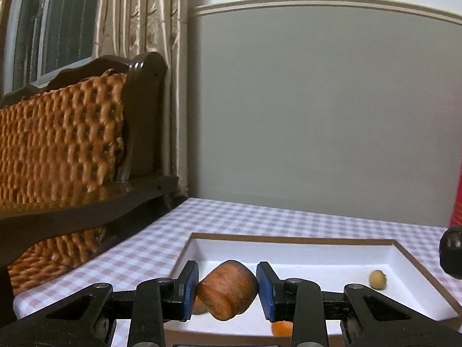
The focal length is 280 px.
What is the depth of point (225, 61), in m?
0.69
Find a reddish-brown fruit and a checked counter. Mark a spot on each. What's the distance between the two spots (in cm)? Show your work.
Reddish-brown fruit: pixel (227, 295), depth ≈ 12.5 cm
Checked counter: pixel (236, 219), depth ≈ 61.1 cm
Gap across the image ≈ 1.9 cm
Depth gap = 61.1 - 12.5 = 48.6 cm
Total distance = sqrt(gap across the image^2 + depth gap^2) = sqrt(1.9^2 + 48.6^2) = 48.6 cm
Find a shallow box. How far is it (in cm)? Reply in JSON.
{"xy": [427, 279], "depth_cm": 28.5}
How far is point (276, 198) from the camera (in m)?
0.73
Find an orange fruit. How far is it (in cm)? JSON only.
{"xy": [281, 328], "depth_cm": 25.3}
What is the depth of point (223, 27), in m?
0.67
